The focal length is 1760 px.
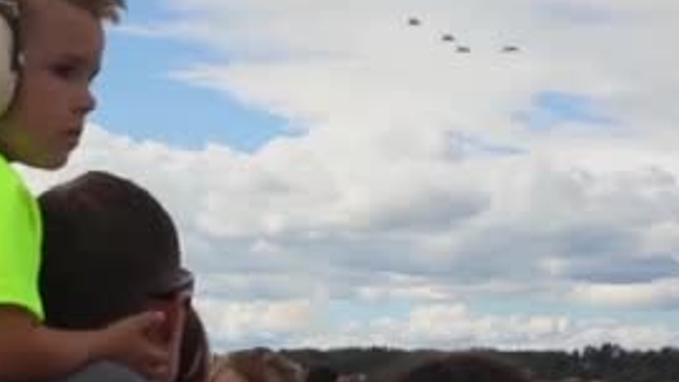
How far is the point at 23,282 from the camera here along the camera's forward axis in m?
2.01

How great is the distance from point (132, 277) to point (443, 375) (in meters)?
0.43

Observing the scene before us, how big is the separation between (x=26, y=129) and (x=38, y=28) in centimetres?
13

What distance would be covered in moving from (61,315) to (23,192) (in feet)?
0.52

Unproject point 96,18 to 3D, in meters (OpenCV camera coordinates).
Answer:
(-0.31, -0.22, 2.25)

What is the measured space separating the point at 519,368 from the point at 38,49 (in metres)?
0.76

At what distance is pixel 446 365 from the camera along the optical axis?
2.29 metres

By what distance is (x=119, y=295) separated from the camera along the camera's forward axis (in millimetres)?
2150

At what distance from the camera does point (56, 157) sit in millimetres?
2256

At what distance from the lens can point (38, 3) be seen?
2.21 m

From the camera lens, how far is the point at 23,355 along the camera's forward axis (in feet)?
6.53

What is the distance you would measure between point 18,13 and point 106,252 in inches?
12.7

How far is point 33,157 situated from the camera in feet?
7.33

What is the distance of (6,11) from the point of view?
217 cm

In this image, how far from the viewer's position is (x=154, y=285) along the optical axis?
7.15ft

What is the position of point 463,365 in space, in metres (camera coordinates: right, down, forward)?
(0.16, 0.23, 2.29)

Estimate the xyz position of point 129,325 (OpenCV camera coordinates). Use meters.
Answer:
(-0.25, 0.16, 2.10)

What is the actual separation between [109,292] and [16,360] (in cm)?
19
